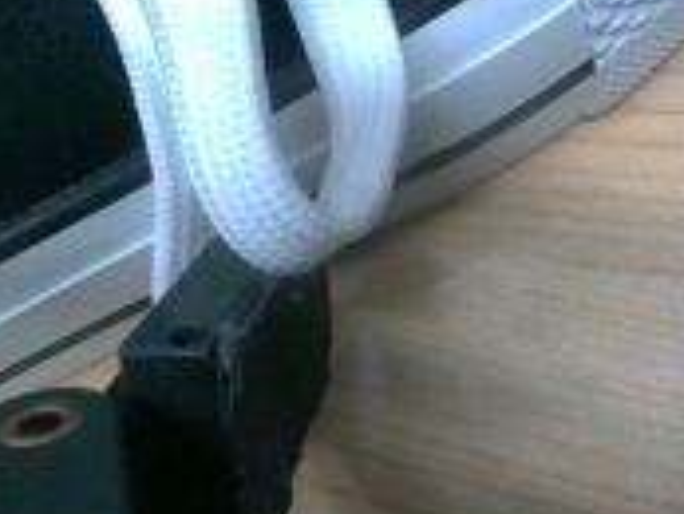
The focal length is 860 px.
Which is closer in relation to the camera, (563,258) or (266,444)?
(266,444)

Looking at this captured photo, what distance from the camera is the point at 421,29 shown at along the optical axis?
0.12m

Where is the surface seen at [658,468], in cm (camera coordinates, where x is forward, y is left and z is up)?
(12.7, -4.9, -3.3)

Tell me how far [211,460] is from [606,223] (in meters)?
0.09

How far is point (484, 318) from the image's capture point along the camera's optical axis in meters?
0.14

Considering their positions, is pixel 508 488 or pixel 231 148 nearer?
pixel 231 148

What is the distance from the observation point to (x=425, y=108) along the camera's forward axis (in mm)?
128

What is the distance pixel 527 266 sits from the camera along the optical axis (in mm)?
143

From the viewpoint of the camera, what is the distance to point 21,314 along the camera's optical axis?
0.14 meters

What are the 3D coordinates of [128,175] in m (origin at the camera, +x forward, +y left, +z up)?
(0.131, 0.030, 0.012)

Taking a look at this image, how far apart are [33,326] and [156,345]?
73 millimetres

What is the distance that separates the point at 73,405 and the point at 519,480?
0.259ft

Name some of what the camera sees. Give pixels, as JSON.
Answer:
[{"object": "white lace", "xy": [239, 45]}]

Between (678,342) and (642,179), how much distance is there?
0.097 ft

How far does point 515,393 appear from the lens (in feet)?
0.45

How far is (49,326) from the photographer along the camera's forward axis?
0.463 feet

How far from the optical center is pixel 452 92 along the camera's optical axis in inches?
5.01
